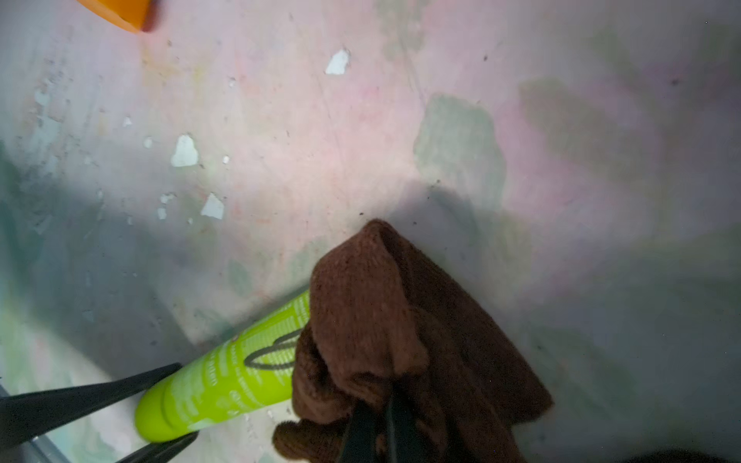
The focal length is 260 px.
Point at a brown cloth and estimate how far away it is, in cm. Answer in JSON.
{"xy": [384, 336], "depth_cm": 8.2}
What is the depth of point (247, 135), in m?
0.134
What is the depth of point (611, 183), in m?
0.085
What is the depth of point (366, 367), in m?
0.078
